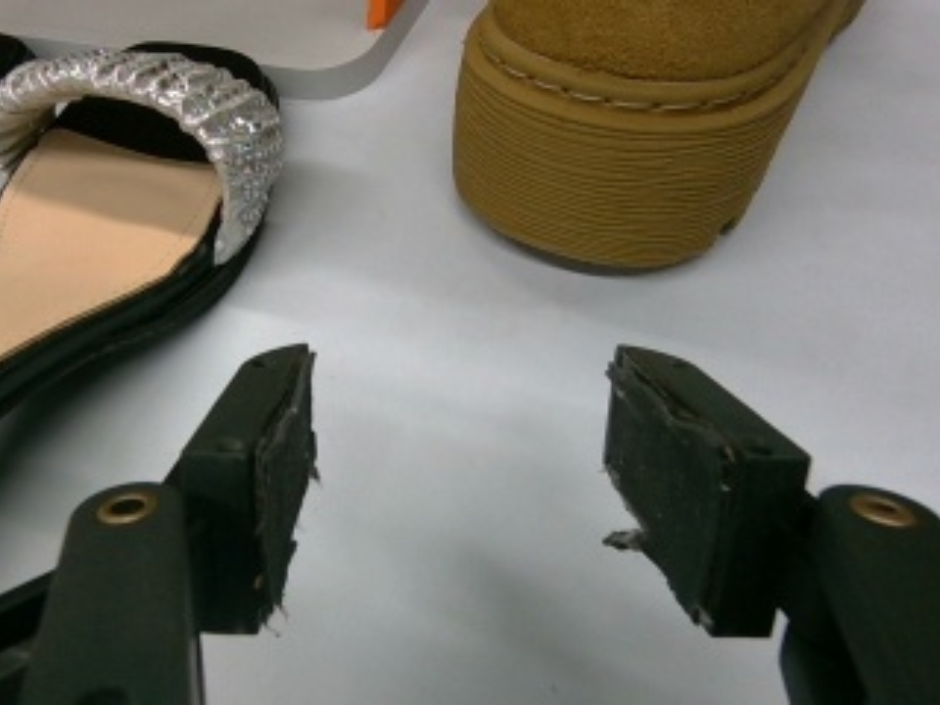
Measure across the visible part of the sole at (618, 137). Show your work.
Real size ~ 8.0 cm
Edges: (453, 142), (782, 134)
Apparent size = sqrt((782 - 453)**2 + (142 - 134)**2) = 329 px
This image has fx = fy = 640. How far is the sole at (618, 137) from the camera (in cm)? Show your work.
Depth = focal length * real size / apparent size = 640 * 8.0 / 329 = 15.6 cm
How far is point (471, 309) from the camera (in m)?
0.169
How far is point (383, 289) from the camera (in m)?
0.176
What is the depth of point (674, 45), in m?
0.130
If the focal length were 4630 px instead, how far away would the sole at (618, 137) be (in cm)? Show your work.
Depth = focal length * real size / apparent size = 4630 * 8.0 / 329 = 112.6 cm
